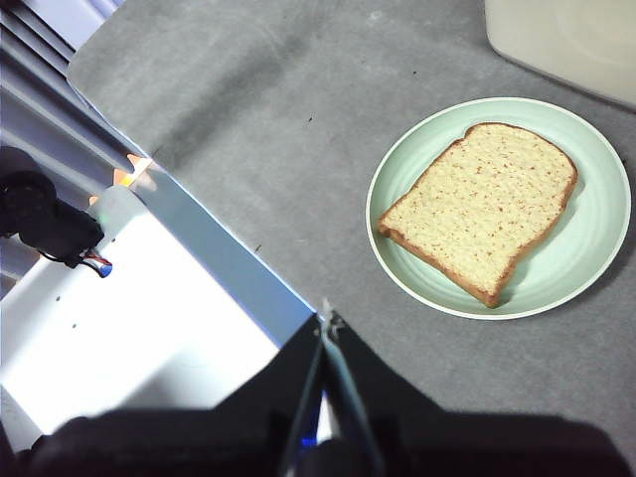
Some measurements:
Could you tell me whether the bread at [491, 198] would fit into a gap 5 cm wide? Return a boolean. false
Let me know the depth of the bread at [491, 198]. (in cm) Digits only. 36.3
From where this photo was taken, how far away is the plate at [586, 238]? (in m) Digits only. 0.344
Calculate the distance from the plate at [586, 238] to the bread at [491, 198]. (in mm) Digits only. 76
